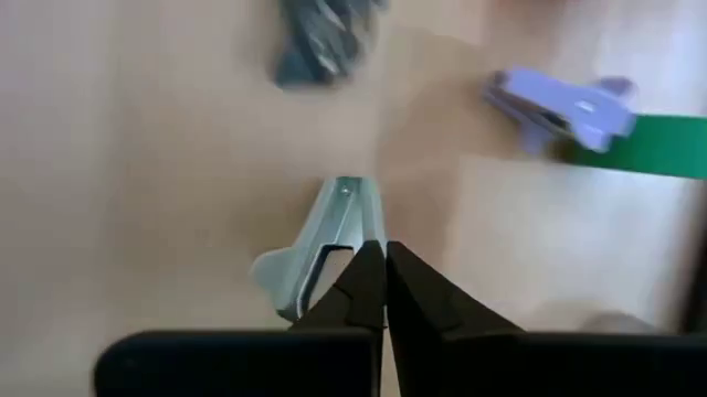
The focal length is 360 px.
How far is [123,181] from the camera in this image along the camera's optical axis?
111mm

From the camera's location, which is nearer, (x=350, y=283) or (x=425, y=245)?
(x=350, y=283)

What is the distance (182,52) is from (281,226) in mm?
66

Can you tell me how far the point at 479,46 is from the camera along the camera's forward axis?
0.156m

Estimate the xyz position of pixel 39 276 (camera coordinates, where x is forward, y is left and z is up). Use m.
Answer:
(0.106, 0.094, -0.023)

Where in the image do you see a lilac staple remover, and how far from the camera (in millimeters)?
(561,105), 145 millimeters

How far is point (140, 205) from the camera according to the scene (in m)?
0.114

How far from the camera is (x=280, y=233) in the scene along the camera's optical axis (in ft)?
0.443

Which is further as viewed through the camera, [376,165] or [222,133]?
[376,165]

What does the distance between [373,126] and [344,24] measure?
0.127 feet

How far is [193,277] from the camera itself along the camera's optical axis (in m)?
0.125

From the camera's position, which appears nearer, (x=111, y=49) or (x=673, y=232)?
(x=111, y=49)

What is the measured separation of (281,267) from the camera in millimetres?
124

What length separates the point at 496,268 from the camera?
0.614 ft

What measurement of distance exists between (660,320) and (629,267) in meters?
0.075

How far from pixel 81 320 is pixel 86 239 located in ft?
0.088

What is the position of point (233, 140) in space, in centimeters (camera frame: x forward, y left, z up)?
(12.2, 4.0, 2.0)

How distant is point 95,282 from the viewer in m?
0.113
